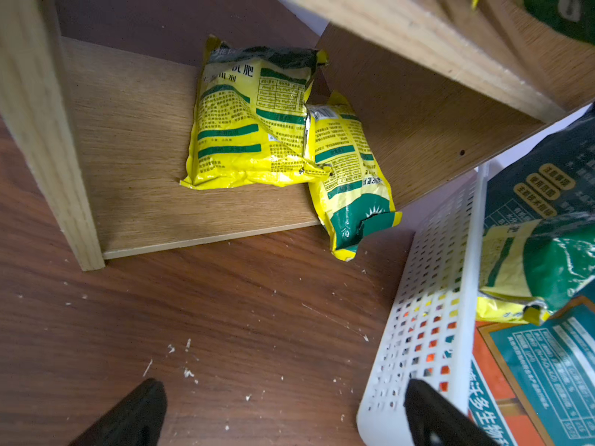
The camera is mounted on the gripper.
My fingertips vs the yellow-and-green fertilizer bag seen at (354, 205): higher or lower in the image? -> lower
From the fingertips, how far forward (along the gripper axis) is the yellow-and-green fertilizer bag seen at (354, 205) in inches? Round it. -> 6 in
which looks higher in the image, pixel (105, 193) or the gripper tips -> pixel (105, 193)
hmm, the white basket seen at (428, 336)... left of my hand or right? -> right
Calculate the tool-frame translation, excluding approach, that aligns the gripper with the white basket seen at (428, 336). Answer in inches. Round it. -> right 4 in, down 2 in
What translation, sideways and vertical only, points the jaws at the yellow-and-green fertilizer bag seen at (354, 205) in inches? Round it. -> right 3 in, up 0 in
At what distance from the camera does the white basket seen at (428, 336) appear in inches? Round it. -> 7 in
